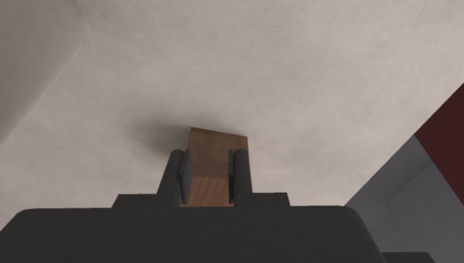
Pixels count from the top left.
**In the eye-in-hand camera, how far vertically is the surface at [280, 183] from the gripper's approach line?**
4 inches down.

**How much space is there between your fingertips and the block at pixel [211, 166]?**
About 3 inches.

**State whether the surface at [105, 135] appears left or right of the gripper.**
Left.

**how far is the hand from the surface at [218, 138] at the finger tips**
About 4 inches.

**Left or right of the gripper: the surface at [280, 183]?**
Right.

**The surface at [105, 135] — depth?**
About 9 inches.

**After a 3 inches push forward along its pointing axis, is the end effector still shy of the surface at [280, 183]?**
Yes.

